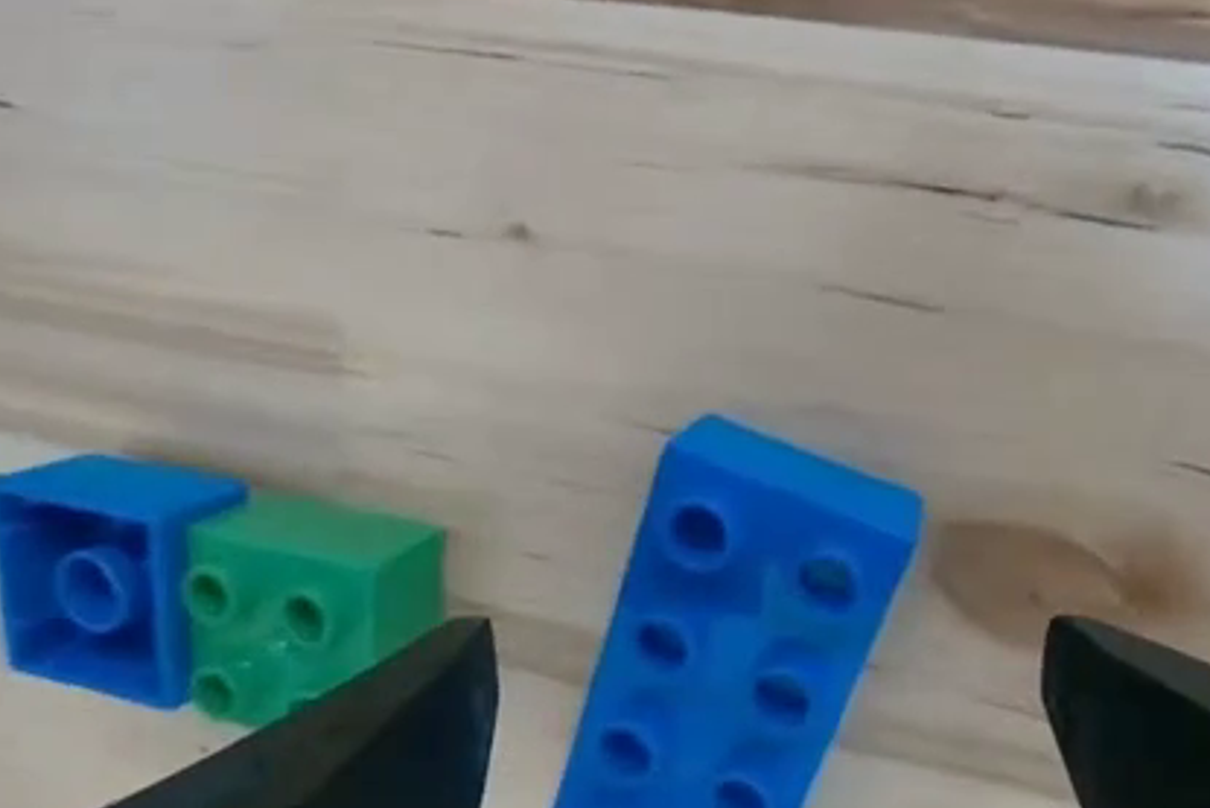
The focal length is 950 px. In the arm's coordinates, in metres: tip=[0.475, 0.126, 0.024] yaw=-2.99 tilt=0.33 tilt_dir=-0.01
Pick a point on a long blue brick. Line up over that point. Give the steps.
Long blue brick: pixel (736, 675)
Spot straight below the gripper: (798, 629)
Gap right in the image ~ -0.007 m
Gap up in the image ~ -0.007 m
Image right, in the arm's axes = (cos(yaw), sin(yaw)) = (cos(-2.99), sin(-2.99)) = (-0.989, -0.151)
Image up, in the arm's axes = (-sin(yaw), cos(yaw)) = (0.151, -0.989)
Move = gap right * image right + gap up * image up = -0.007 * (-0.989, -0.151) + (-0.007) * (0.151, -0.989) = (0.006, 0.008) m
New position = tip + move = (0.475, 0.126) + (0.006, 0.008) = (0.481, 0.134) m
Length of the move = sqrt(0.006**2 + 0.008**2) = 0.010 m
Lined up to begin with (within 0.02 m)? 0.010 < 0.02, so yes
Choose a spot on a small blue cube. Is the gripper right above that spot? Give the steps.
Small blue cube: pixel (88, 561)
Spot straight below the gripper: (798, 629)
Gap right in the image ~ -0.108 m
Gap up in the image ~ -0.003 m
Image right, in the arm's axes = (cos(yaw), sin(yaw)) = (cos(-2.99), sin(-2.99)) = (-0.989, -0.151)
Image up, in the arm's axes = (-sin(yaw), cos(yaw)) = (0.151, -0.989)
Move = gap right * image right + gap up * image up = -0.108 * (-0.989, -0.151) + (-0.003) * (0.151, -0.989) = (0.106, 0.019) m
New position = tip + move = (0.475, 0.126) + (0.106, 0.019) = (0.581, 0.145) m
Length of the move = sqrt(0.106**2 + 0.019**2) = 0.108 m
Lined up (within 0.02 m)? 0.108 >= 0.02, so no
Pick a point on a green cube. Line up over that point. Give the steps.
Green cube: pixel (313, 608)
Spot straight below the gripper: (798, 629)
Gap right in the image ~ -0.071 m
Gap up in the image ~ -0.007 m, ignoring height (the point only appears above the landing spot because of the viewpoint)
Image right, in the arm's axes = (cos(yaw), sin(yaw)) = (cos(-2.99), sin(-2.99)) = (-0.989, -0.151)
Image up, in the arm's axes = (-sin(yaw), cos(yaw)) = (0.151, -0.989)
Move = gap right * image right + gap up * image up = -0.071 * (-0.989, -0.151) + (-0.007) * (0.151, -0.989) = (0.069, 0.018) m
New position = tip + move = (0.475, 0.126) + (0.069, 0.018) = (0.544, 0.144) m
Length of the move = sqrt(0.069**2 + 0.018**2) = 0.071 m
Lined up to begin with (within 0.02 m)? 0.071 >= 0.02, so no
